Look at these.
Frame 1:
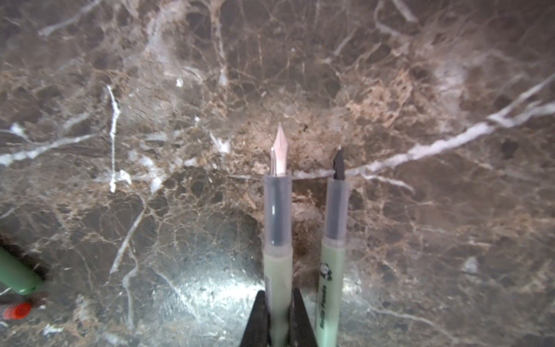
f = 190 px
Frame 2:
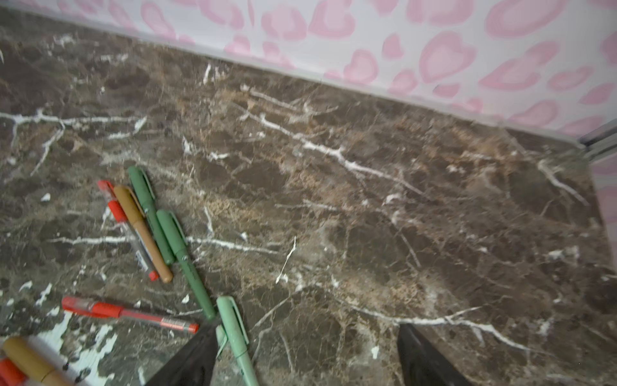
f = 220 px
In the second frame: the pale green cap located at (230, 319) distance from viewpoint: 23.3 cm
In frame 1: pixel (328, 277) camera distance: 9.5 cm
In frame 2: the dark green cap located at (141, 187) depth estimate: 28.0 cm
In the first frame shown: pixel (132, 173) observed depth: 11.1 cm
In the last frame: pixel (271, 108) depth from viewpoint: 34.8 cm
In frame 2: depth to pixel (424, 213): 29.6 cm
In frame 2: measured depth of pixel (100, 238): 26.7 cm
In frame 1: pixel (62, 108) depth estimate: 11.1 cm
